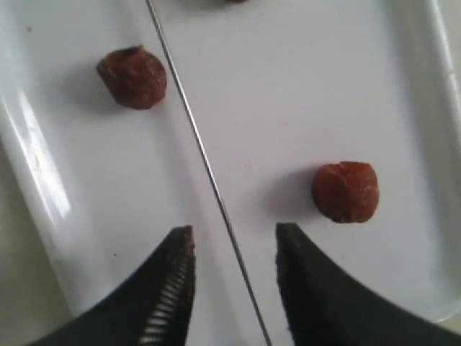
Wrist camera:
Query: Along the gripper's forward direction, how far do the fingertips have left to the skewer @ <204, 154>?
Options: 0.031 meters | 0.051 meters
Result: 0.051 meters
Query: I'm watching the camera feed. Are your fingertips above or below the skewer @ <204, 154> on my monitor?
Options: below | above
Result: below
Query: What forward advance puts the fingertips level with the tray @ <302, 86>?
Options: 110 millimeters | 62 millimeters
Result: 62 millimeters
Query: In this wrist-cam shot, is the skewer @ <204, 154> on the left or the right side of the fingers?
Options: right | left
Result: left
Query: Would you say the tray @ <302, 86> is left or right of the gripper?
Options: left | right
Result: right
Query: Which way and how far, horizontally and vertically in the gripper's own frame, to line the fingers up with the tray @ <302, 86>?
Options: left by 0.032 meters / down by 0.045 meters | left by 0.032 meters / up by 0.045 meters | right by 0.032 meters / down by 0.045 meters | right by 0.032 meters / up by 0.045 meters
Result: right by 0.032 meters / up by 0.045 meters
